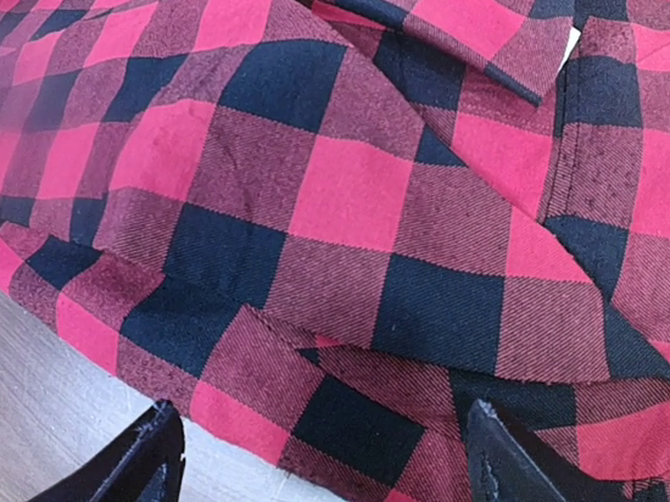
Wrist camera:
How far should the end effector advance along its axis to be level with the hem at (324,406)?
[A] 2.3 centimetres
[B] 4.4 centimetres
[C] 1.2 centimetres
[A]
